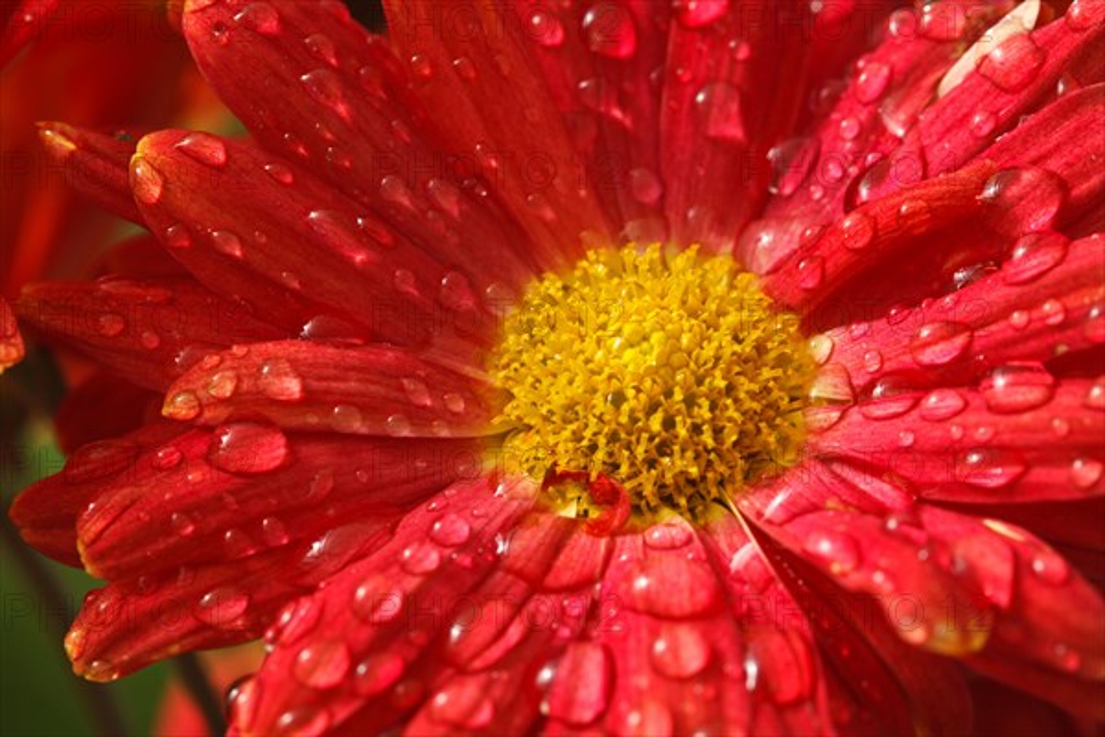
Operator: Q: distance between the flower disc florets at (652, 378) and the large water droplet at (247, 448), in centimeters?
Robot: Roughly 2.2 cm in a straight line.
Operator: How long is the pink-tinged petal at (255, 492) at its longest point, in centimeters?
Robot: around 1.9 cm
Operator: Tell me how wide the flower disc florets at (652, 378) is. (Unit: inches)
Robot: Around 0.7 in across.
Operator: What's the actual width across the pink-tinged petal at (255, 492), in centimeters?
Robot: My estimate is 0.6 cm.
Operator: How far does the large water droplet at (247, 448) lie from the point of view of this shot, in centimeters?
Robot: It's 9.9 cm away.
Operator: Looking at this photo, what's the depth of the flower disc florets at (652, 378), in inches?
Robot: About 4.3 in from the camera.
